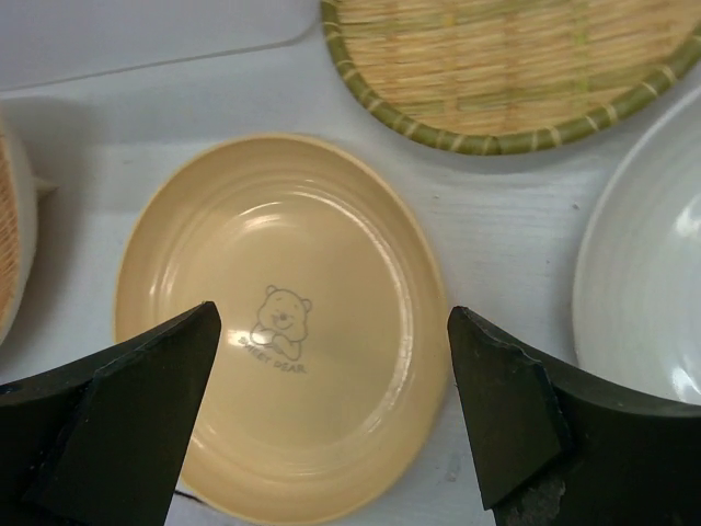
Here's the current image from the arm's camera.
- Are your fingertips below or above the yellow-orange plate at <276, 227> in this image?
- Below
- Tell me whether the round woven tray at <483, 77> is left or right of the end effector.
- Right
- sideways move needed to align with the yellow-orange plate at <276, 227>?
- Left: 0.036 m
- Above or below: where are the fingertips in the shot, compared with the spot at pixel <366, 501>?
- Above
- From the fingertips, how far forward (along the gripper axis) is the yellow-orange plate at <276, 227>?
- ~0.090 m
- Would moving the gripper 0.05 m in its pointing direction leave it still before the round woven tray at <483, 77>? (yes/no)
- Yes
